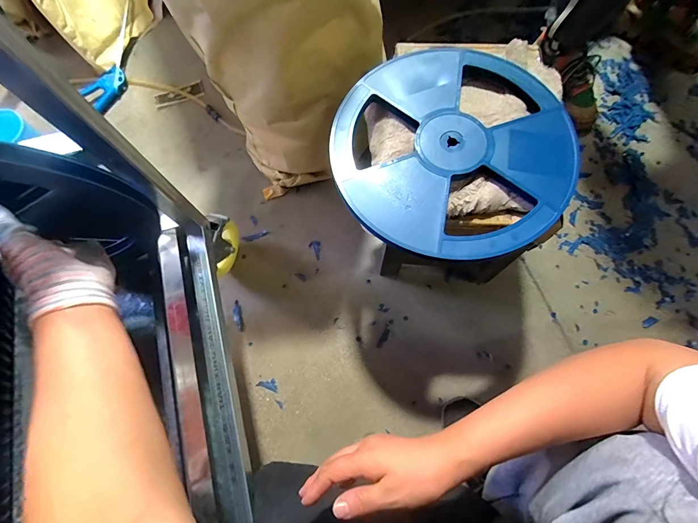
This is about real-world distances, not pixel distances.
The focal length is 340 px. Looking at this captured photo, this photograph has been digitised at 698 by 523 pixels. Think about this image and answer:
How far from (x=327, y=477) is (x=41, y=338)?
27.4 cm

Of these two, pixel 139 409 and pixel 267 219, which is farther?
pixel 267 219

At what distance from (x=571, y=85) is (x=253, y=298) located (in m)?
0.854

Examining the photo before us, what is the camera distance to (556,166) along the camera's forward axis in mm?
442

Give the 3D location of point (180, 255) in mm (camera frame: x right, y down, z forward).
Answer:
(-273, -10, 553)

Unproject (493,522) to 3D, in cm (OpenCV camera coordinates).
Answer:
(17.3, 31.1, 40.6)

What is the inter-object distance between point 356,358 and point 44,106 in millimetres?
578

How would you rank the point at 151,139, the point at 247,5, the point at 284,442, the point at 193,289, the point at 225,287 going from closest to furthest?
the point at 247,5 → the point at 193,289 → the point at 284,442 → the point at 225,287 → the point at 151,139

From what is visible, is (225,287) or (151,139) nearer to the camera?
(225,287)

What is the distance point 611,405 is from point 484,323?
40.4 cm

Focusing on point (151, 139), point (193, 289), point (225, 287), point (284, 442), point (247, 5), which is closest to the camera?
point (247, 5)

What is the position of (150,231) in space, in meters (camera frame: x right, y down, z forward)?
(-0.296, -0.045, 0.509)

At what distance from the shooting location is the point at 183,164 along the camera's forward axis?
834 millimetres

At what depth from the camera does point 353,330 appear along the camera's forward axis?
69.8cm

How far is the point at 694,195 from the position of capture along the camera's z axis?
2.425ft

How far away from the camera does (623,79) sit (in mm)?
821

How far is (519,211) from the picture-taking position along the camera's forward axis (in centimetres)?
45.2

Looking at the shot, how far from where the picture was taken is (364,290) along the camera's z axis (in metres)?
0.717

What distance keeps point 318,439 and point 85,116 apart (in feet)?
1.961

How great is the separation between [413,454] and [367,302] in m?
0.404

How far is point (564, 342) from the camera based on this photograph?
2.198ft

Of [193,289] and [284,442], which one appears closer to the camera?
[193,289]

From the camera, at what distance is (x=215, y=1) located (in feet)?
1.409
